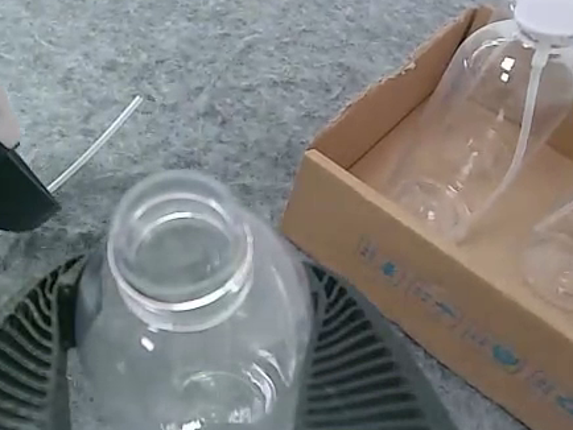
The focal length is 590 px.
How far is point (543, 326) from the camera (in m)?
0.183
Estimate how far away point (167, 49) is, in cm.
33.8
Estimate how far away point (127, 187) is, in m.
0.266
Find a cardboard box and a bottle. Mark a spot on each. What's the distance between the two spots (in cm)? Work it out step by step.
Cardboard box: pixel (539, 359), depth ≈ 19.1 cm
Bottle: pixel (196, 307), depth ≈ 10.8 cm
Difference across the image ≈ 11.6 cm
Depth difference = 19.1 − 10.8 = 8.3 cm
Distance = √(difference across the image² + depth difference²) = √(11.6² + 8.3²) = 14.3 cm
